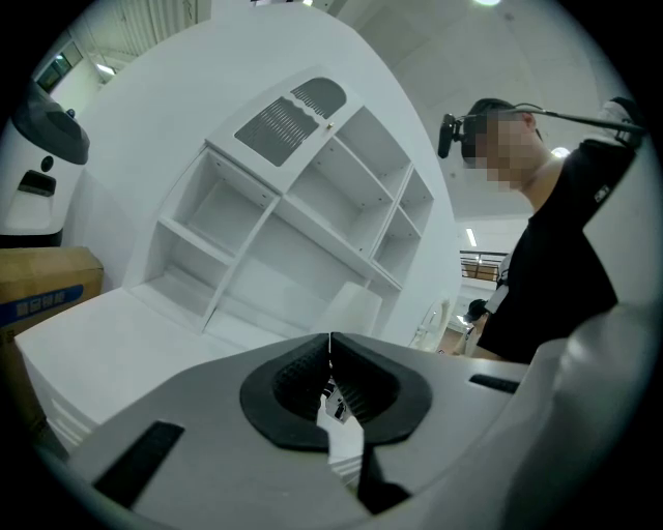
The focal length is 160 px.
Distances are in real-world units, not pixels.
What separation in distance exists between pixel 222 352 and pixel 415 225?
1081mm

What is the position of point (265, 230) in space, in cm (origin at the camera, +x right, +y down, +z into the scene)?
(-29.3, -14.6, 66.7)

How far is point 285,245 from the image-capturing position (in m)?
0.715

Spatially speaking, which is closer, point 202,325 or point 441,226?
point 202,325

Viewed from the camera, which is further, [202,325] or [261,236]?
[261,236]

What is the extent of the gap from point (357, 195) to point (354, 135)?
1.198 ft

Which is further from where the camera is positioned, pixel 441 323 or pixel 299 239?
pixel 441 323

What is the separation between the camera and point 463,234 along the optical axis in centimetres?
431.5

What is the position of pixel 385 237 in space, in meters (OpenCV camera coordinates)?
(0.353, -0.162, 0.969)

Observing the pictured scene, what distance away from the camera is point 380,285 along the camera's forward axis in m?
0.870

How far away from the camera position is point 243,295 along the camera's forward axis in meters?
0.645

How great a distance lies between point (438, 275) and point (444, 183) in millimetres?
1017

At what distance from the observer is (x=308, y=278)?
78.4 centimetres

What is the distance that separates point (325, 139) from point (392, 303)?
786 millimetres

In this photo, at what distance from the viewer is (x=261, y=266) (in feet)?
2.213

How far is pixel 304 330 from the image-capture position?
0.790 metres

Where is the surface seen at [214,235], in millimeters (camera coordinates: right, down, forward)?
(-479, -113, 557)

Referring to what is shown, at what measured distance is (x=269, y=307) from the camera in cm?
70.2

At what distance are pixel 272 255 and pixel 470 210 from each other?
6.109 m

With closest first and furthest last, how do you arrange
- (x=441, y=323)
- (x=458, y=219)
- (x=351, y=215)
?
1. (x=351, y=215)
2. (x=441, y=323)
3. (x=458, y=219)

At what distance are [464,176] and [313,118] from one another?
5.261 meters

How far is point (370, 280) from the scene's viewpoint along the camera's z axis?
0.916 metres

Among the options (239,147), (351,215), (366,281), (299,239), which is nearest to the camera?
(239,147)
